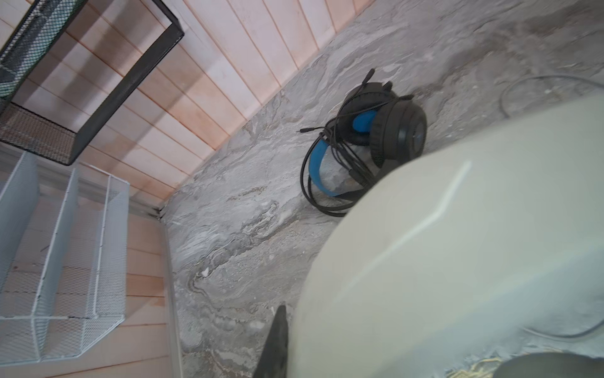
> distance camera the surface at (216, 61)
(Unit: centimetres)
About 53.5 cm.
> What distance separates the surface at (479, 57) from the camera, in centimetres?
37.1 cm.
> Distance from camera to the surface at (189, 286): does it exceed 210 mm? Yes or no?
yes
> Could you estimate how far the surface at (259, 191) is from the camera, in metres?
The surface at (259, 191) sits about 0.500 m away.
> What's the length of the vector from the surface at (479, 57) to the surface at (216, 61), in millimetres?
I'd say 554 mm.
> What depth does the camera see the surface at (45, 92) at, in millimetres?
It's roughly 436 mm from the lens.
